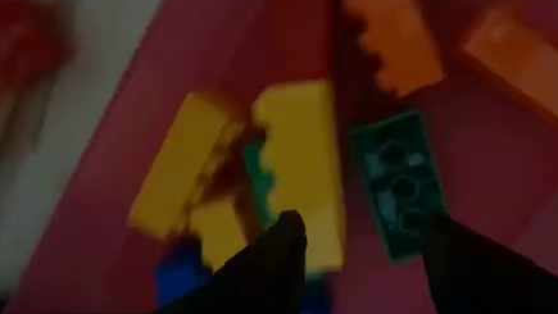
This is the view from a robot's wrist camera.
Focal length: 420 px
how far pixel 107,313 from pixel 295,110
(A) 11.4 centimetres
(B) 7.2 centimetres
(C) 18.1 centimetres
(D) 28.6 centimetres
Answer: C
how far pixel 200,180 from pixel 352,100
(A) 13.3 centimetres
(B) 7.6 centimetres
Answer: B
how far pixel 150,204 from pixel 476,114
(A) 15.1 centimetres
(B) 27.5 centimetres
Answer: A
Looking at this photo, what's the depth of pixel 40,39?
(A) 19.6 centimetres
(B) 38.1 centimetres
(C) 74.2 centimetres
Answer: A
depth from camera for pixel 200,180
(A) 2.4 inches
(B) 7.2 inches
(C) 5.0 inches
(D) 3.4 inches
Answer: B
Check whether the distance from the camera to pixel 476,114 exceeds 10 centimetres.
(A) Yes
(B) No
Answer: A
